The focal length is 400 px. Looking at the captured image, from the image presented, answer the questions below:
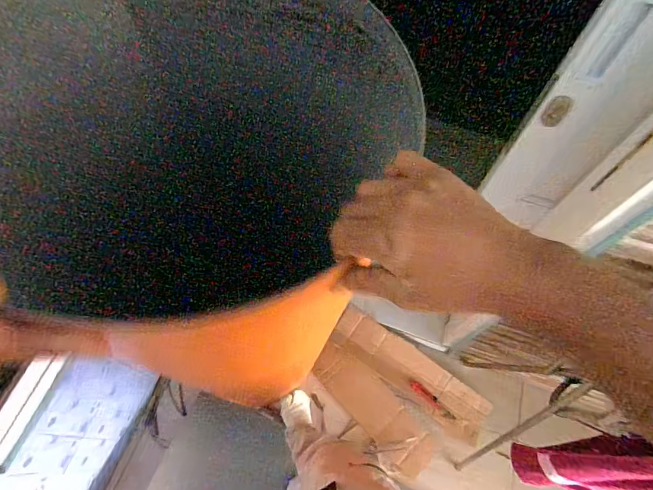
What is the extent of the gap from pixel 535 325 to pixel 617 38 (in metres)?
0.688

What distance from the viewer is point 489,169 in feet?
2.858

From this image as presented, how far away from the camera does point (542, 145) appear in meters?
0.775

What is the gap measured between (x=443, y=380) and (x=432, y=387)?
4.4 cm

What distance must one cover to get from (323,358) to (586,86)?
1.076m

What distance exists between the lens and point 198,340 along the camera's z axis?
1.348m

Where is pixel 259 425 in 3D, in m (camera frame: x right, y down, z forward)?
(-0.223, 0.600, 1.299)

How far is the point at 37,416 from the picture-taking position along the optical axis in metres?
0.811

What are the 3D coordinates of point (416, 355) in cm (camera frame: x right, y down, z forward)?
(32.4, 39.7, 141.9)

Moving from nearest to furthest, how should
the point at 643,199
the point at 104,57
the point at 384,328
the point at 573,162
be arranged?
the point at 104,57 < the point at 643,199 < the point at 573,162 < the point at 384,328

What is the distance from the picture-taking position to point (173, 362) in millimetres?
1331

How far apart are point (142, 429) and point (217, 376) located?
0.920ft

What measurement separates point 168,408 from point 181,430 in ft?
0.270

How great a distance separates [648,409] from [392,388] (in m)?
0.721

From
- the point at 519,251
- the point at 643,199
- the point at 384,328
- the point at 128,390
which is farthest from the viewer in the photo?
the point at 384,328

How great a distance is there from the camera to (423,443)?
1293mm

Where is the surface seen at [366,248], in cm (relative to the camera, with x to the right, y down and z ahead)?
(2.5, 0.3, 25.4)

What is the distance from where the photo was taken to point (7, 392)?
746 millimetres

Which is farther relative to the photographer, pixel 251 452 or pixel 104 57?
pixel 251 452

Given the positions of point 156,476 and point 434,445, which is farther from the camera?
point 434,445

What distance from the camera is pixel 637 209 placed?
0.627 meters

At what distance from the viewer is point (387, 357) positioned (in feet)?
4.604

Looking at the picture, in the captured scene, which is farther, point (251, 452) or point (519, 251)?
point (251, 452)
